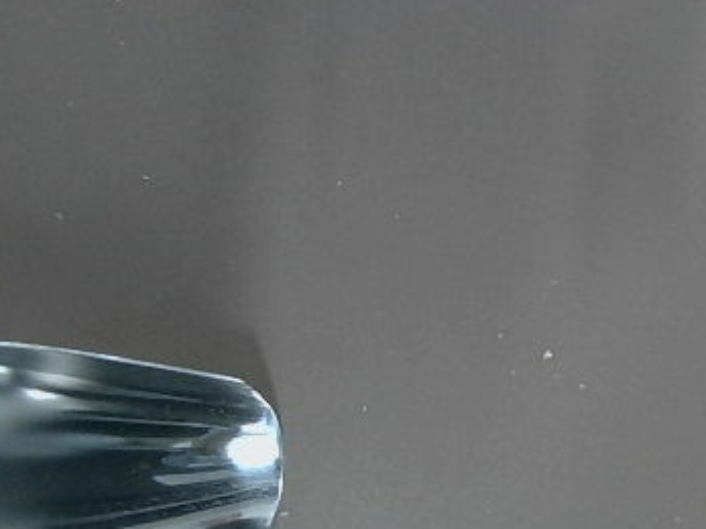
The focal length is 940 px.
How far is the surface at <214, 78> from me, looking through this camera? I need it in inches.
Roughly 13.7 inches.
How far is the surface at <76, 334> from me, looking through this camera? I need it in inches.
Roughly 13.7 inches.
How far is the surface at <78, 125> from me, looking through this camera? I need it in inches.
Roughly 13.7 inches.
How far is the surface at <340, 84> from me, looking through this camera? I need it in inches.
Roughly 13.7 inches.
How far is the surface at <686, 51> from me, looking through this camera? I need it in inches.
Roughly 13.6 inches.
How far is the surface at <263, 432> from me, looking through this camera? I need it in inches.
Roughly 13.3 inches.
